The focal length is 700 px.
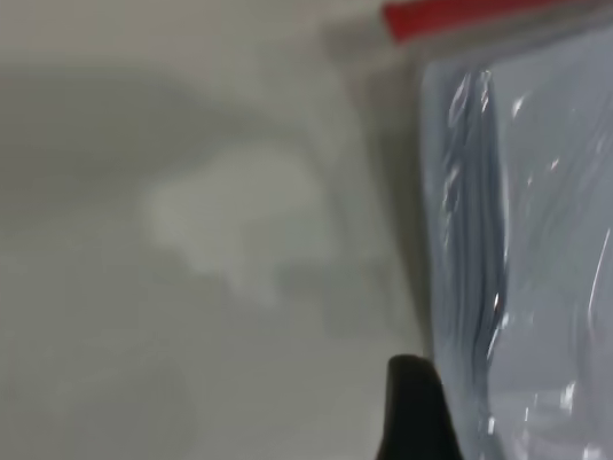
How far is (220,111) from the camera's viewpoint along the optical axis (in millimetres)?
204

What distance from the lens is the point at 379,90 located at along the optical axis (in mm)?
221

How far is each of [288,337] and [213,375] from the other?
0.03m

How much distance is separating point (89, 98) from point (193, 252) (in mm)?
51

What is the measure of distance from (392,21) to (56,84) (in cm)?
10.2

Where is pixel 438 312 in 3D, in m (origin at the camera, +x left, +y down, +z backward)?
(-0.043, 0.027, -0.230)

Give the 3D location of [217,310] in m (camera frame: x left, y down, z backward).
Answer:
(0.026, 0.024, -0.204)

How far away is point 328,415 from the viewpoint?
0.22m

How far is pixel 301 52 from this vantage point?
0.694ft

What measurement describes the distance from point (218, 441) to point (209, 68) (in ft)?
0.35

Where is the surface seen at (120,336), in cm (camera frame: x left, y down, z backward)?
(5.2, 3.0, -19.5)

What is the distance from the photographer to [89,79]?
19.1 cm

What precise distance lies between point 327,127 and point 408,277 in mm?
55

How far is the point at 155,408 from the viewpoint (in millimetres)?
199

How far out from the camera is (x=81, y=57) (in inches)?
7.48

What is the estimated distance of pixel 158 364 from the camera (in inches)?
7.82

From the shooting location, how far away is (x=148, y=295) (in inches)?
7.77

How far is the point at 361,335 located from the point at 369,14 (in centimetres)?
10.0
